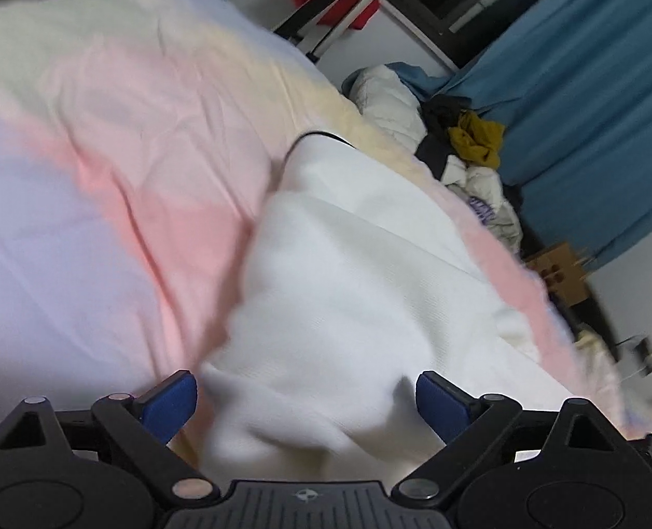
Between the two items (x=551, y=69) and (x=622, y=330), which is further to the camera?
(x=622, y=330)

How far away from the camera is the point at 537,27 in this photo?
4.151 feet

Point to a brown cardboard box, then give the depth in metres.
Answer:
(563, 275), 1.819 metres

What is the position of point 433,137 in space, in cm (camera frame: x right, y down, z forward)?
(40.4, -47.8, 136.5)

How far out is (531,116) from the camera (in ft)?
5.318

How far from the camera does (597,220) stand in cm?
195.0

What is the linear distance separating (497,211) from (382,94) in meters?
0.604

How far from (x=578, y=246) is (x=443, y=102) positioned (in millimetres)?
1383

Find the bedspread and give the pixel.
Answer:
(70, 156)

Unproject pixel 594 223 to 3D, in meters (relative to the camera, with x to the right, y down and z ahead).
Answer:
(1.639, -0.274, 1.961)

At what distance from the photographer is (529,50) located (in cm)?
137.8

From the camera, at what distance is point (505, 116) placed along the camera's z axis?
163.9 centimetres

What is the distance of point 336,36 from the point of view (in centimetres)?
126.1

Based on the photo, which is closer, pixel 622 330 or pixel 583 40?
pixel 583 40

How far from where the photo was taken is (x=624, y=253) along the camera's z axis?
2044 millimetres

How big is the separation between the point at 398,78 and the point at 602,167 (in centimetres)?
129.9

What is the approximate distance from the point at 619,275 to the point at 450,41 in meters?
1.768

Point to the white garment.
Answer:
(356, 286)

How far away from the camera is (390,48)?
1547mm

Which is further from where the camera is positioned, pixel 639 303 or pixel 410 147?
pixel 639 303
